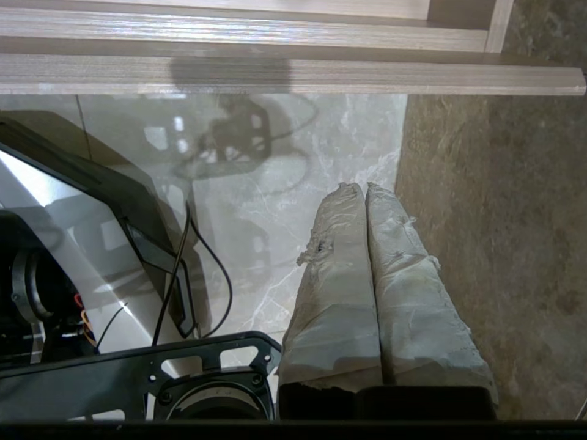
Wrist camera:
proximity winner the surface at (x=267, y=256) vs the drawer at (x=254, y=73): drawer at (x=254, y=73)
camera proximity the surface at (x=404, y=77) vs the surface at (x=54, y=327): surface at (x=404, y=77)
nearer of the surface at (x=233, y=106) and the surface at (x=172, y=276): surface at (x=172, y=276)
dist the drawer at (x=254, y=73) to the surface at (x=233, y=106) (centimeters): 44
